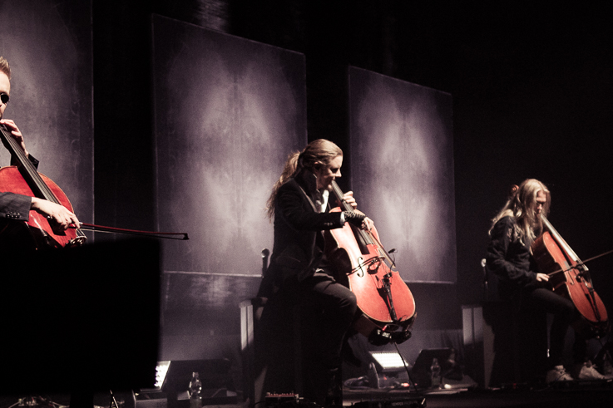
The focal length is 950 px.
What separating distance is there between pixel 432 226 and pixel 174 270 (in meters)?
2.86

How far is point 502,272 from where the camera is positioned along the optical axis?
6.48 m

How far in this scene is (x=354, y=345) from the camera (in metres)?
7.70

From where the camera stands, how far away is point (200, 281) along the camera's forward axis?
6765mm

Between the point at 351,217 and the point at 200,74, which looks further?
the point at 200,74

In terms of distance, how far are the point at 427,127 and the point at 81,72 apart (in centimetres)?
351

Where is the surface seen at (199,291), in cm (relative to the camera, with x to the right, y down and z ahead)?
(-77, 63, 680)

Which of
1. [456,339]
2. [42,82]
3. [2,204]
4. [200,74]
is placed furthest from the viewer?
[456,339]

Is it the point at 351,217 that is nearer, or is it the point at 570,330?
the point at 351,217

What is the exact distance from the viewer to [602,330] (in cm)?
664

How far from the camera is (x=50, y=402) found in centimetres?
622

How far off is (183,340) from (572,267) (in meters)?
2.84

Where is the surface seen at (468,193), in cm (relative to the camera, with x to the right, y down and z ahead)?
(164, -11, 951)

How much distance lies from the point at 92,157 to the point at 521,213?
9.81ft

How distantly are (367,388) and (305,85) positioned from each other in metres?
2.49

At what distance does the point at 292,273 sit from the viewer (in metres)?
4.84

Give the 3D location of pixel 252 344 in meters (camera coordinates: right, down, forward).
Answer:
(-0.29, 0.76, 5.11)

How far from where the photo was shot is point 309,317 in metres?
4.92

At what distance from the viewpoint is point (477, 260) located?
9.37 m

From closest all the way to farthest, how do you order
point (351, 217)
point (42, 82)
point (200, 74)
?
1. point (351, 217)
2. point (42, 82)
3. point (200, 74)

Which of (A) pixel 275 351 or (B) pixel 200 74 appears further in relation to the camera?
(B) pixel 200 74

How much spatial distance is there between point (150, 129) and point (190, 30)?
0.75 meters

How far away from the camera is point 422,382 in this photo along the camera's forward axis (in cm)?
728
